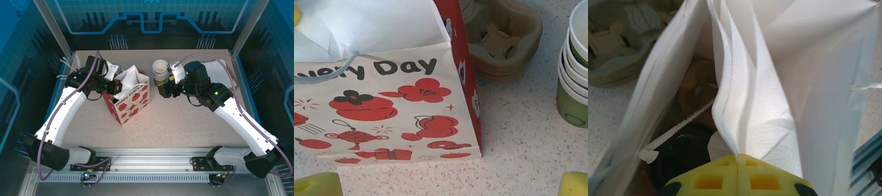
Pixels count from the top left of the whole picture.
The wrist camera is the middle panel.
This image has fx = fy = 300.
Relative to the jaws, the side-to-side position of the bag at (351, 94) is 7.6 cm left.
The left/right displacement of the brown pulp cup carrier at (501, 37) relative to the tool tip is 8.0 cm right.
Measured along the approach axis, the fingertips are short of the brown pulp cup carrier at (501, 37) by 35.1 cm.
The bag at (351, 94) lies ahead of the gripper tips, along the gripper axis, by 13.8 cm.
